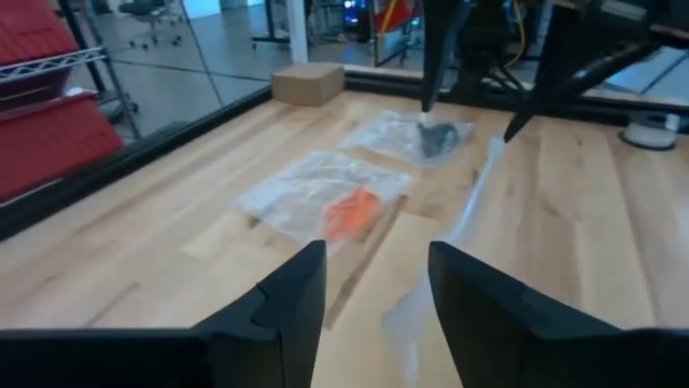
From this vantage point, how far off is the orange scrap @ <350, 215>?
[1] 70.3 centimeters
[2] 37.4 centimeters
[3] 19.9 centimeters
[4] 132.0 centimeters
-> [2]
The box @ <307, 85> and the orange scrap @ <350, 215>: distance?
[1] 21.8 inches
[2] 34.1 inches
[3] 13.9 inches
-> [3]
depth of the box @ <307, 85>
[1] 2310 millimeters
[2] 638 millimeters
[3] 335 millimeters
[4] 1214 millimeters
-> [2]
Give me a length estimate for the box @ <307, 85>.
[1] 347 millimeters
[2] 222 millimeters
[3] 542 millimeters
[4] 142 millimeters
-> [4]
